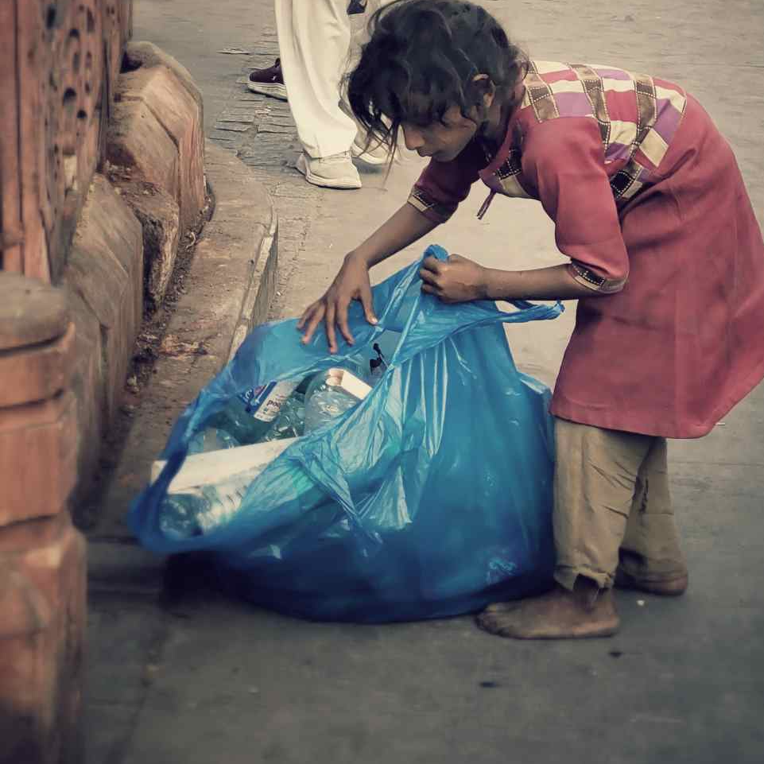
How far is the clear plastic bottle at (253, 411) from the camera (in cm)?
303.1
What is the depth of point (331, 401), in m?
3.006
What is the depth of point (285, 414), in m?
3.037
